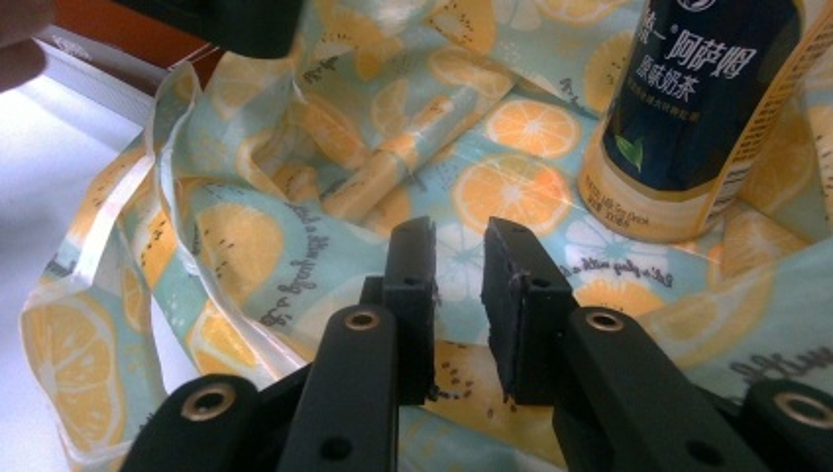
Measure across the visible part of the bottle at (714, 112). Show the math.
True size ≈ 4.9 cm
Endpoints: (622, 76), (766, 133)
Size in the image = √((766 - 622)² + (133 - 76)²) = 155 px
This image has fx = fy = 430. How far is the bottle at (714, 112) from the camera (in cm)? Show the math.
Depth = focal length · true size / size in the image = 430 · 4.9 / 155 = 13.6 cm
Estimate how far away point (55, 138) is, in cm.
26.7
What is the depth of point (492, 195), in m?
0.201
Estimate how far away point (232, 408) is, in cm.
5.5
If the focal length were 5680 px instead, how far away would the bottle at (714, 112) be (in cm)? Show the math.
Depth = focal length · true size / size in the image = 5680 · 4.9 / 155 = 179.6 cm
